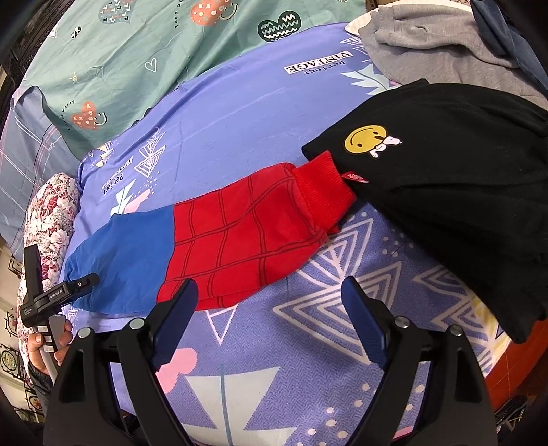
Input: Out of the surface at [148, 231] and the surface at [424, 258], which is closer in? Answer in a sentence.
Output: Between the surface at [148, 231] and the surface at [424, 258], the lens is nearest to the surface at [424, 258].
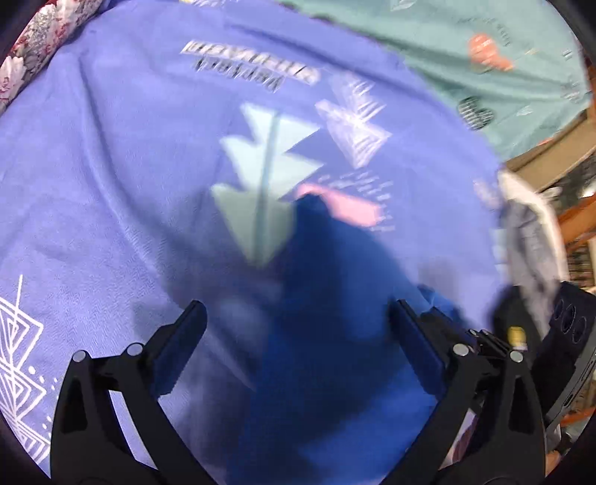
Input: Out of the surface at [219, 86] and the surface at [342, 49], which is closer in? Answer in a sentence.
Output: Between the surface at [219, 86] and the surface at [342, 49], the lens is nearest to the surface at [219, 86].
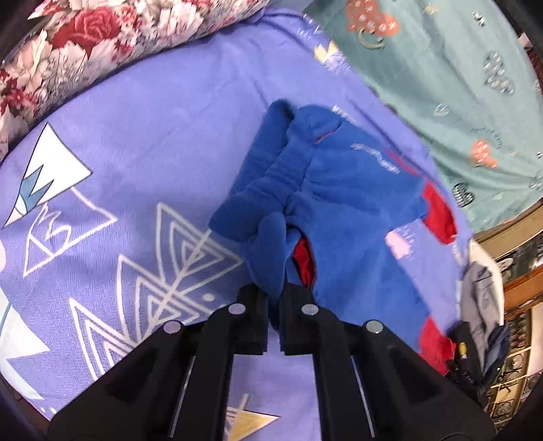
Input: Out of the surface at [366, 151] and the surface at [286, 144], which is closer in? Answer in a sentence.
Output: Between the surface at [366, 151] and the surface at [286, 144], the lens is nearest to the surface at [286, 144].
